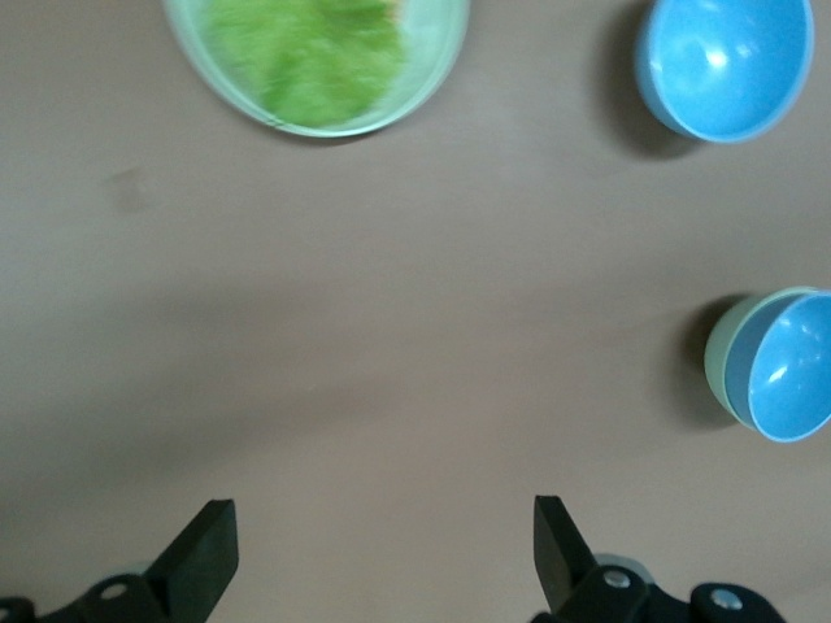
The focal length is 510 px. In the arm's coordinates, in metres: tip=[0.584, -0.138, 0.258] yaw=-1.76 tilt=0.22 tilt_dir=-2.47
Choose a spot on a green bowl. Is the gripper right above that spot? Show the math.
Green bowl: pixel (726, 351)
Spot straight below the gripper: (353, 320)
Gap right in the image ≈ 0.314 m
Gap up in the image ≈ -0.034 m
Image right, in the arm's axes = (cos(yaw), sin(yaw)) = (cos(-1.76), sin(-1.76)) = (-0.188, -0.982)
Image up, in the arm's axes = (-sin(yaw), cos(yaw)) = (0.982, -0.188)
Move = gap right * image right + gap up * image up = 0.314 * (-0.188, -0.982) + (-0.034) * (0.982, -0.188) = (-0.092, -0.302) m
New position = tip + move = (0.584, -0.138) + (-0.092, -0.302) = (0.492, -0.440) m
Length of the move = sqrt((-0.092)^2 + (-0.302)^2) = 0.316 m
Lined up (within 0.02 m)? 0.316 >= 0.02, so no
